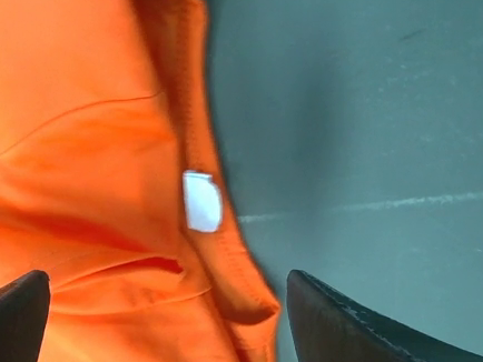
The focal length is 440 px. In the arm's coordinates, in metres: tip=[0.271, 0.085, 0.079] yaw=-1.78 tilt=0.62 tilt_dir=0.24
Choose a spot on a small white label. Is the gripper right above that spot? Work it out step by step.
Small white label: at (201, 197)
Going straight down, the gripper lands at: (206, 225)
Offset right in the image: about -0.003 m
Offset up in the image: about 0.014 m
Image right, in the arm's axes = (cos(yaw), sin(yaw)) = (cos(-1.78), sin(-1.78)) = (-0.208, -0.978)
Image up, in the arm's axes = (-sin(yaw), cos(yaw)) = (0.978, -0.208)
Move = offset right * image right + offset up * image up = -0.003 * (-0.208, -0.978) + 0.014 * (0.978, -0.208) = (0.014, 0.000) m
New position = tip + move = (0.271, 0.085) + (0.014, 0.000) = (0.285, 0.085) m
Length of the move = sqrt(0.014^2 + 0.000^2) = 0.014 m
Lined up (within 0.02 m)? 0.014 < 0.02, so yes
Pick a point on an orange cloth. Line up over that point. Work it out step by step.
Orange cloth: at (16, 124)
Going straight down, the gripper lands at: (206, 225)
Offset right in the image: about -0.096 m
Offset up in the image: about 0.043 m
Image right, in the arm's axes = (cos(yaw), sin(yaw)) = (cos(-1.78), sin(-1.78)) = (-0.208, -0.978)
Image up, in the arm's axes = (-sin(yaw), cos(yaw)) = (0.978, -0.208)
Move = offset right * image right + offset up * image up = -0.096 * (-0.208, -0.978) + 0.043 * (0.978, -0.208) = (0.062, 0.085) m
New position = tip + move = (0.271, 0.085) + (0.062, 0.085) = (0.333, 0.170) m
Length of the move = sqrt(0.062^2 + 0.085^2) = 0.105 m
Already lined up (within 0.02 m)? 0.105 >= 0.02, so no
